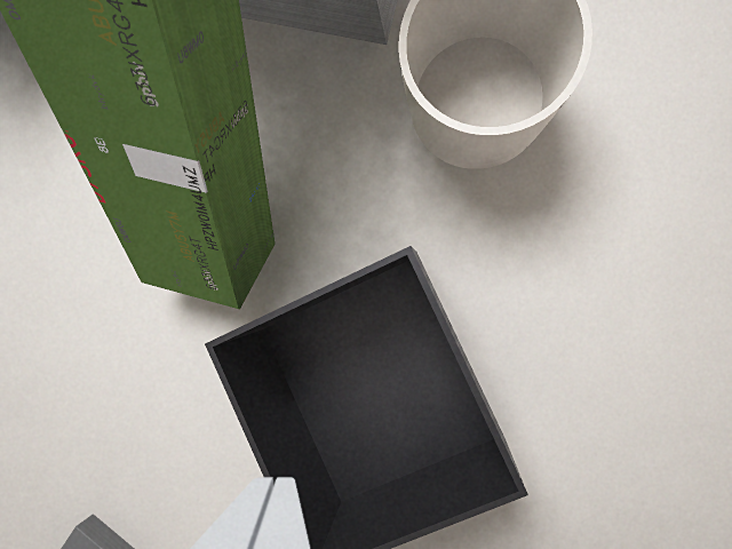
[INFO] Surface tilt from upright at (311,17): 0 degrees
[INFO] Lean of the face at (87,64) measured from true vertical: 40 degrees
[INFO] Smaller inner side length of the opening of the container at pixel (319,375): 9.0 centimetres
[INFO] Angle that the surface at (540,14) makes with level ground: 90 degrees
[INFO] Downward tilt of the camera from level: 82 degrees
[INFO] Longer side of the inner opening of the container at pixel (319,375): 10.1 centimetres
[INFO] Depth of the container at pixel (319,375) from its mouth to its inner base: 6.2 centimetres
